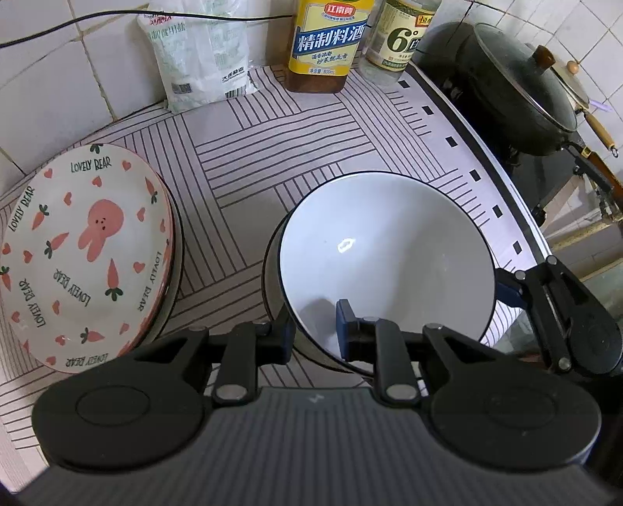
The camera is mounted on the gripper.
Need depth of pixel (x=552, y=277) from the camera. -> 14.5cm
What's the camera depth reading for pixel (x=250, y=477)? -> 3.7cm
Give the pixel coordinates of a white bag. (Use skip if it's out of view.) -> (x=198, y=58)
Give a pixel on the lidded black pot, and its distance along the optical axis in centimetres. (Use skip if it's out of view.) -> (x=518, y=85), 28.7cm
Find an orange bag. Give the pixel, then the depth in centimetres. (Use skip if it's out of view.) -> skip
